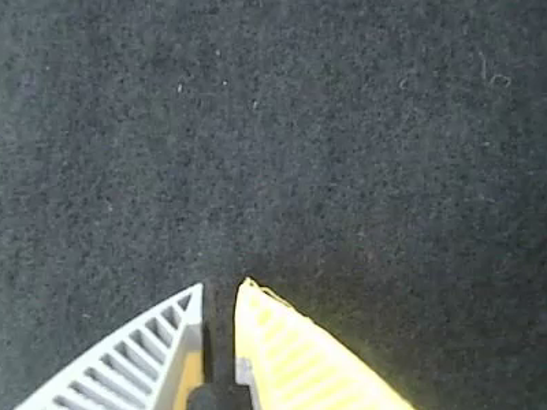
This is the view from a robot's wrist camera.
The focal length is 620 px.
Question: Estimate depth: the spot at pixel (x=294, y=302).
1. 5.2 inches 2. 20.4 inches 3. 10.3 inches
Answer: 1. 5.2 inches

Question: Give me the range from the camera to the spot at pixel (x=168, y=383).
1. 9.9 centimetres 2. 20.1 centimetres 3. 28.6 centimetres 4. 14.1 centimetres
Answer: 1. 9.9 centimetres

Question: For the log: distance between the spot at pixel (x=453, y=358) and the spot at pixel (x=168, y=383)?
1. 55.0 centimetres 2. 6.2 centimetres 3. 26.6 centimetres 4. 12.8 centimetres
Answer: 2. 6.2 centimetres

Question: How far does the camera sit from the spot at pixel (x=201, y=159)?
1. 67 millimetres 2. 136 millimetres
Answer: 2. 136 millimetres

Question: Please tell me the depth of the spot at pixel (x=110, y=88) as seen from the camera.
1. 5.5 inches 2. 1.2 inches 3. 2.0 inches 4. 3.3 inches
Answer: 1. 5.5 inches

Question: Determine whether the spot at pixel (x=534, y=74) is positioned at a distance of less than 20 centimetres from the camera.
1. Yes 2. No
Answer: 1. Yes

